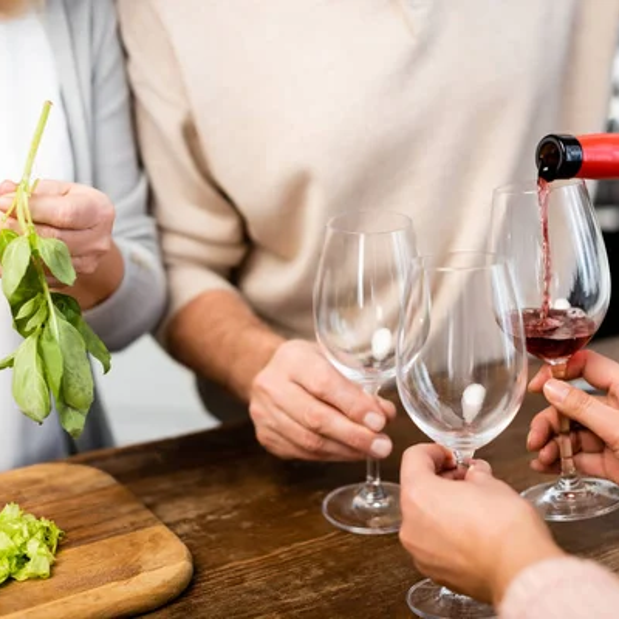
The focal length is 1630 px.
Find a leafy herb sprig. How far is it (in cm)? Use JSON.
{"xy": [47, 318], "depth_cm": 101.6}
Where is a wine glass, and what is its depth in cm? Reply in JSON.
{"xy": [559, 310], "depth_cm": 107.5}
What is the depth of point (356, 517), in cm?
107.2
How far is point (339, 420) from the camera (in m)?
1.10
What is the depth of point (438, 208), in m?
1.33
